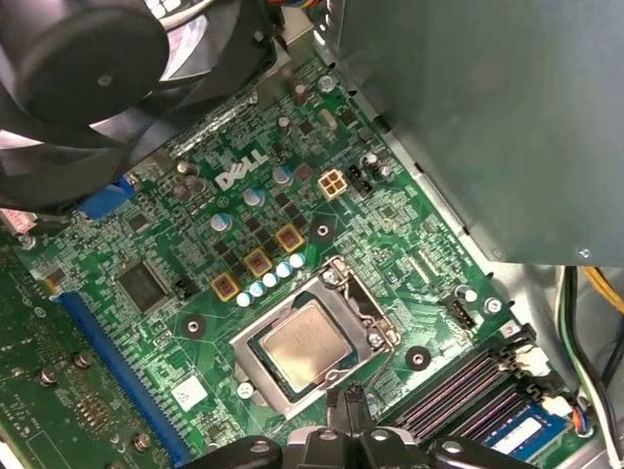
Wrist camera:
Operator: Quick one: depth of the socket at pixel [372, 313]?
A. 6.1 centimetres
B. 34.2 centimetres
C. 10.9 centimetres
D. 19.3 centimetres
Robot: D. 19.3 centimetres
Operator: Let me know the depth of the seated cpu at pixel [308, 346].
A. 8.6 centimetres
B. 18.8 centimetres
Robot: B. 18.8 centimetres
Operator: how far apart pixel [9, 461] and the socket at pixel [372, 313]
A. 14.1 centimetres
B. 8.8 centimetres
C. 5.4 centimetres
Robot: A. 14.1 centimetres
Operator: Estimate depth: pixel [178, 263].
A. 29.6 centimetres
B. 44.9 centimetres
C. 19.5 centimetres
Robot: C. 19.5 centimetres
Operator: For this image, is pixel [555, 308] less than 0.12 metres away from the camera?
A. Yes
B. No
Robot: B. No
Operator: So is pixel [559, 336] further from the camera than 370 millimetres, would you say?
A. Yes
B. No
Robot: B. No
